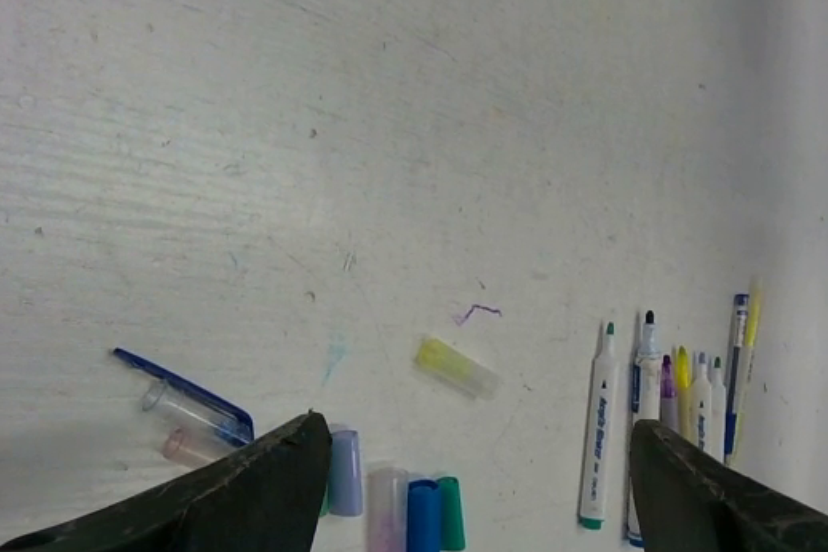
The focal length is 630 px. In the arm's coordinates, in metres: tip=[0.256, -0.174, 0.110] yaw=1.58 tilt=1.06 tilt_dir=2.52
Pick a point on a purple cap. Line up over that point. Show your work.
Purple cap: at (346, 468)
Spot straight below the gripper: (282, 389)
Gap right in the picture ≈ 0.020 m
Gap up in the picture ≈ -0.029 m
Picture right, in the arm's axes = (cos(yaw), sin(yaw)) = (cos(1.58), sin(1.58)) = (-0.009, 1.000)
Picture up, in the arm's axes = (-sin(yaw), cos(yaw)) = (-1.000, -0.009)
Move = gap right × picture right + gap up × picture up = 0.020 × (-0.009, 1.000) + (-0.029) × (-1.000, -0.009) = (0.029, 0.020) m
New position = tip + move = (0.256, -0.174) + (0.029, 0.020) = (0.285, -0.154) m
Distance to move = √(0.029² + 0.020²) = 0.035 m
Lined up to begin with (within 0.02 m)? 0.035 ≥ 0.02, so no
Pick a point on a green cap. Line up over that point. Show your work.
Green cap: at (453, 530)
Spot straight below the gripper: (282, 389)
Gap right in the picture ≈ 0.069 m
Gap up in the picture ≈ -0.067 m
Picture right, in the arm's axes = (cos(yaw), sin(yaw)) = (cos(1.58), sin(1.58)) = (-0.009, 1.000)
Picture up, in the arm's axes = (-sin(yaw), cos(yaw)) = (-1.000, -0.009)
Move = gap right × picture right + gap up × picture up = 0.069 × (-0.009, 1.000) + (-0.067) × (-1.000, -0.009) = (0.066, 0.070) m
New position = tip + move = (0.256, -0.174) + (0.066, 0.070) = (0.322, -0.104) m
Distance to move = √(0.066² + 0.070²) = 0.096 m
Lined up to begin with (within 0.02 m)? 0.096 ≥ 0.02, so no
